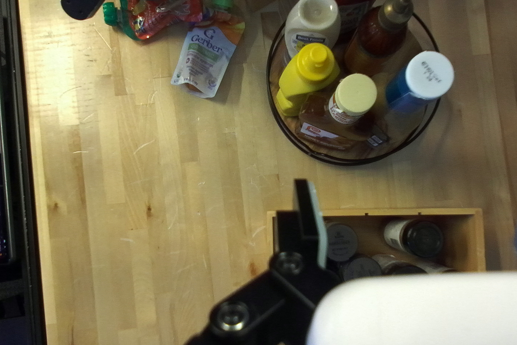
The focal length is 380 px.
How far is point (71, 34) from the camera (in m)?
0.555
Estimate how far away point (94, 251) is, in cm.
54.3
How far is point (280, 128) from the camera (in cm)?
55.3
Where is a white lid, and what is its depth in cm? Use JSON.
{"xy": [430, 68], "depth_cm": 32.0}
